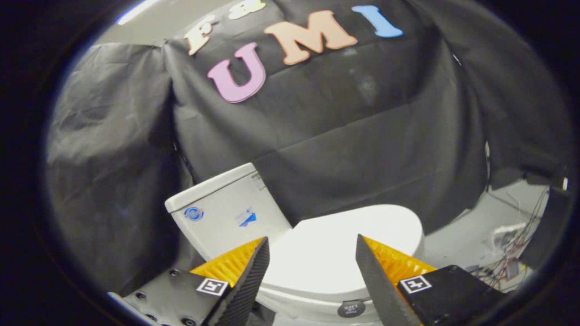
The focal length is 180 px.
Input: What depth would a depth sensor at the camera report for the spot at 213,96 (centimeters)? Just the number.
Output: 82.4
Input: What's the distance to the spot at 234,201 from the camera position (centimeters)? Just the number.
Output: 51.4
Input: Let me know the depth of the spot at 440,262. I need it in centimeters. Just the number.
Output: 40.2
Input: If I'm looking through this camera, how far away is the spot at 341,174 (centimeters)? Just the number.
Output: 72.9
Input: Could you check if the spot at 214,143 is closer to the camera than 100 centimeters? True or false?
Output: True
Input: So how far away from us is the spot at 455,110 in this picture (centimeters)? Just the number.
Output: 53.6
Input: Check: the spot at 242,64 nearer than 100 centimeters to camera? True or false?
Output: True
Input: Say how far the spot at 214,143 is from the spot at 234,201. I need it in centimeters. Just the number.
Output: 46.3
